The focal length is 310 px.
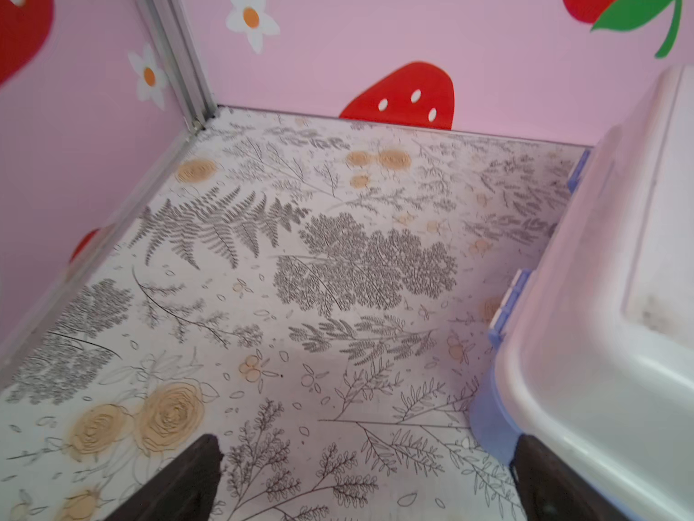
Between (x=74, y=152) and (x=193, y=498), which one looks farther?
(x=74, y=152)

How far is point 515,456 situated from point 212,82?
1.687 feet

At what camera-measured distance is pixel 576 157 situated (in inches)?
13.91

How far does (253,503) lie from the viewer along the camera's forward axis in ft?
0.54

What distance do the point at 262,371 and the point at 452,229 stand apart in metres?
0.20

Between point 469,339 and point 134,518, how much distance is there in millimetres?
205

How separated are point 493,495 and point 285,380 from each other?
141 mm

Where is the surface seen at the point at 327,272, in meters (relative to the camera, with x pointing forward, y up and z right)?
(0.259, -0.010, -0.015)

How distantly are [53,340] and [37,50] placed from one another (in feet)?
0.74

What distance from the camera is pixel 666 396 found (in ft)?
0.25

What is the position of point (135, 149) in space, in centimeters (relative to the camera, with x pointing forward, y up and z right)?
(38.1, 11.9, -24.2)

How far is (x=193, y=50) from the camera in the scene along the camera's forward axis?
1.369 ft

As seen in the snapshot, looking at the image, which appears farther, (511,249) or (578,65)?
(578,65)

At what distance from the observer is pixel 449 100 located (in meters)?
0.40

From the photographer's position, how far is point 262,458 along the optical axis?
179 mm

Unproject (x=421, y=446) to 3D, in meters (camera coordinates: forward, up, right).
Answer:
(0.177, -0.106, 0.046)

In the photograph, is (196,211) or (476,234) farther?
(196,211)

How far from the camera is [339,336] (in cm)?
22.3

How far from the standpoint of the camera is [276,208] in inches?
12.14

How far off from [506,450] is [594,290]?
0.11 metres

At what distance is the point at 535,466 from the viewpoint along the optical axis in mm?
76

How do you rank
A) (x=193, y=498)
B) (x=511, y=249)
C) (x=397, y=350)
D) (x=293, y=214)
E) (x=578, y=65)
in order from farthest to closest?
(x=578, y=65) → (x=293, y=214) → (x=511, y=249) → (x=397, y=350) → (x=193, y=498)

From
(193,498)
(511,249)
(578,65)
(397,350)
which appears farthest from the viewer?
(578,65)
